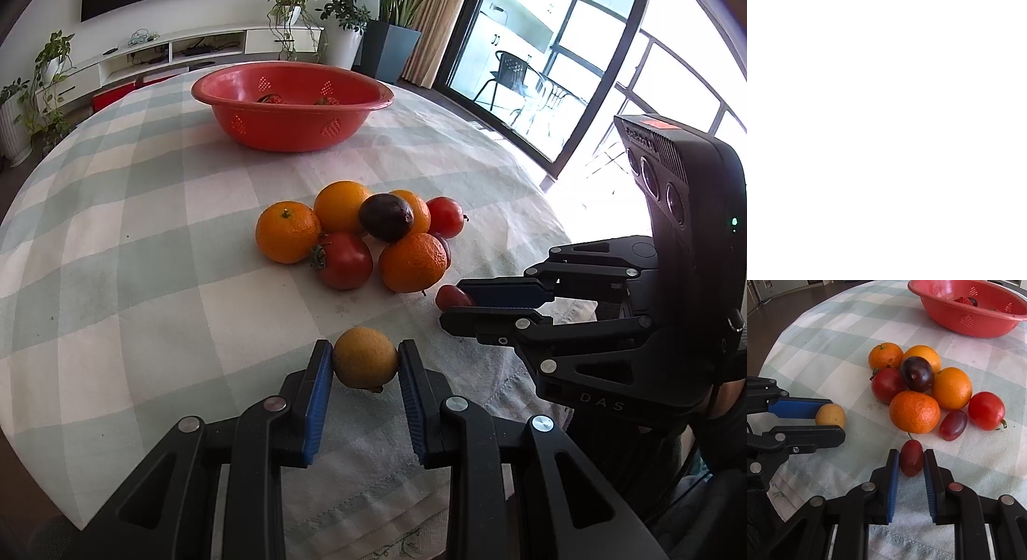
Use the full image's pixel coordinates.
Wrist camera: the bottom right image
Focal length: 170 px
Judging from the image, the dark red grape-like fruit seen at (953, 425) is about 28 mm long.
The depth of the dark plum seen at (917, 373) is 122 mm.
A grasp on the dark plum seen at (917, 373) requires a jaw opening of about 22 mm.
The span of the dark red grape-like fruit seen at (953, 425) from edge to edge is 19 mm.
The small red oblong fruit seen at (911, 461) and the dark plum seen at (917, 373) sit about 62 mm from each other.
